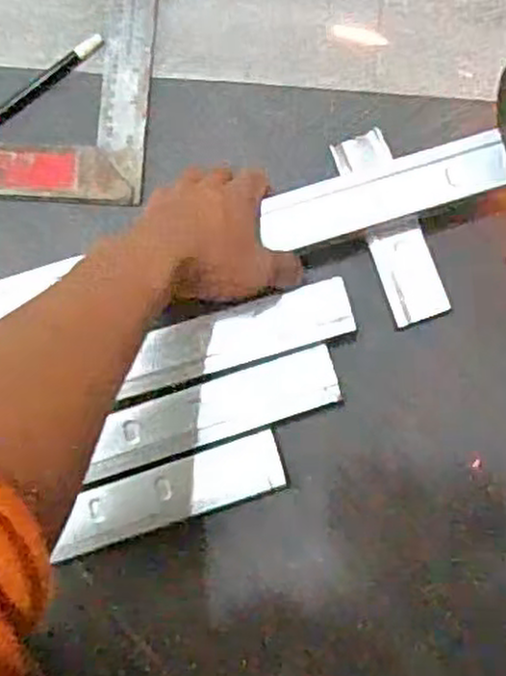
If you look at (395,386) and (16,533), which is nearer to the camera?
(16,533)

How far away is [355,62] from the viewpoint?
21.97 inches

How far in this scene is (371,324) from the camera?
53.8cm

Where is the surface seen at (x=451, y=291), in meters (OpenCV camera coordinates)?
(0.142, -0.034, 0.534)

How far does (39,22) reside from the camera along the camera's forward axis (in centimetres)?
56.5

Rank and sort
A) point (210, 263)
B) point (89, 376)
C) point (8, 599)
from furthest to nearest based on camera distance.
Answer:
point (210, 263) > point (89, 376) > point (8, 599)

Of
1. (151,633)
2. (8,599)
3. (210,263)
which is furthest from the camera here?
(151,633)

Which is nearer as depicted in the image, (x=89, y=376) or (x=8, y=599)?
(x=8, y=599)

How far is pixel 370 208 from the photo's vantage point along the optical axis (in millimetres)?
517

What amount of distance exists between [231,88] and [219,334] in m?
0.195

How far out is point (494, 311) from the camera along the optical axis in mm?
535

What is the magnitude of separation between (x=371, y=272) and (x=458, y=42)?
193 mm

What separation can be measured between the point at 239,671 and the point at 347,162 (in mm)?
363

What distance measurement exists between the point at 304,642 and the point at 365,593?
5.4 cm

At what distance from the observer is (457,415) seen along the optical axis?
55.0cm

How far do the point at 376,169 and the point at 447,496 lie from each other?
0.242m

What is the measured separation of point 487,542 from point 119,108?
1.378ft

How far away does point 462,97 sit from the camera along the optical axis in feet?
1.810

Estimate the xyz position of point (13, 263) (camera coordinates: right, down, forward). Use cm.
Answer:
(-18.0, -5.6, 55.7)

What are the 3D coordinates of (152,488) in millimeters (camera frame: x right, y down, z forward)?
(-68, 101, 508)

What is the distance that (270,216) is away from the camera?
0.505 meters

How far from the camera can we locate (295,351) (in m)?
0.516

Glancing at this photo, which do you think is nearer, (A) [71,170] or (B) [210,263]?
(B) [210,263]
